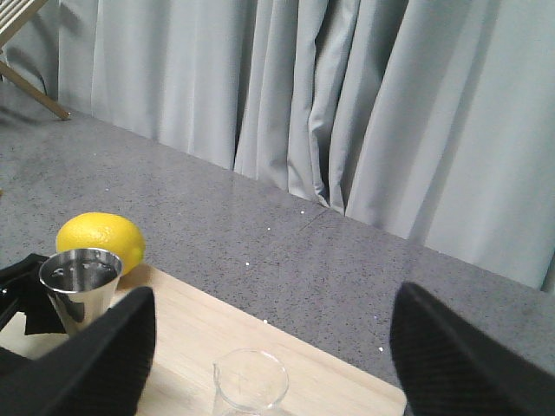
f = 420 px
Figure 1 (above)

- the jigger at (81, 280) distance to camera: 27.5 cm
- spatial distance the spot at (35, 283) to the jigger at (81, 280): 4.1 cm
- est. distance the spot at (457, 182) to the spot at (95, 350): 62.0 cm
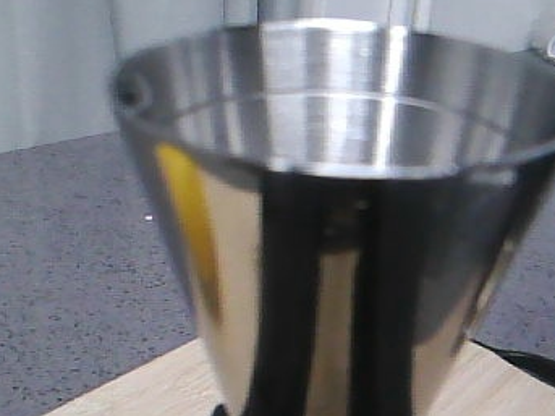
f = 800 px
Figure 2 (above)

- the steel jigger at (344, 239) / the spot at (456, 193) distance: 1.0 cm
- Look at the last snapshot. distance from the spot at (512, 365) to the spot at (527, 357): 2.2 cm
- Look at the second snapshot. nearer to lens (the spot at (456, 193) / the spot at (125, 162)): the spot at (456, 193)
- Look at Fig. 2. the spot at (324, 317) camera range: 7.4 cm
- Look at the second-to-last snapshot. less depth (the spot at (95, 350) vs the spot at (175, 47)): the spot at (95, 350)
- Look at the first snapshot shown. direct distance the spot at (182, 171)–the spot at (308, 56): 29.5 cm
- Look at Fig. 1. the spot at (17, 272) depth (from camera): 29.0 cm
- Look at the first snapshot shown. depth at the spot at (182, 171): 74.8 cm
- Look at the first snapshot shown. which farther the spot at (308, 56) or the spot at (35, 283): the spot at (308, 56)
